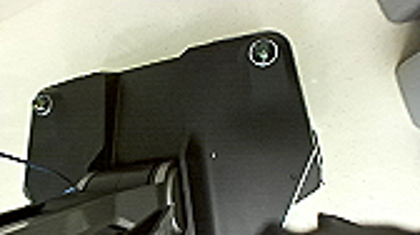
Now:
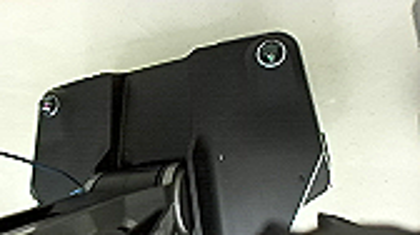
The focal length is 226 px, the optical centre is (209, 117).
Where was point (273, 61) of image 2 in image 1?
[266, 60]
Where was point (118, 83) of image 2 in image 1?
[112, 83]
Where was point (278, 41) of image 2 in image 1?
[271, 40]
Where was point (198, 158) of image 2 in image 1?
[191, 157]
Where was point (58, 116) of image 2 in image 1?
[51, 116]
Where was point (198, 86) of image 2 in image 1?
[191, 85]
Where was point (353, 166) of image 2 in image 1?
[345, 164]
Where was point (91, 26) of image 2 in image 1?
[84, 25]
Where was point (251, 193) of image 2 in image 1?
[243, 191]
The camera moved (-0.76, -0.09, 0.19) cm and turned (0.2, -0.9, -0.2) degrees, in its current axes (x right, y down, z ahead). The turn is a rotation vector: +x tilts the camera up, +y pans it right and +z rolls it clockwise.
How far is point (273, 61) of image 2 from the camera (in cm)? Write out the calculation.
Same point in image 1: (266, 60)
Lens distortion: small
Corrected for the turn = (266, 60) rotated by (-0.2, 0.9, 0.2) degrees = (270, 61)
Shift in x = 270 − 273 = -3 px, too small to triangulate
Estimated depth ≈ 42.4 cm
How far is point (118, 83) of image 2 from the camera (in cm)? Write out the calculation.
Same point in image 1: (112, 83)
Lens distortion: small
Corrected for the turn = (112, 83) rotated by (-0.2, 0.9, 0.2) degrees = (116, 84)
Shift in x = 116 − 118 = -2 px, too small to triangulate
Estimated depth ≈ 54.9 cm
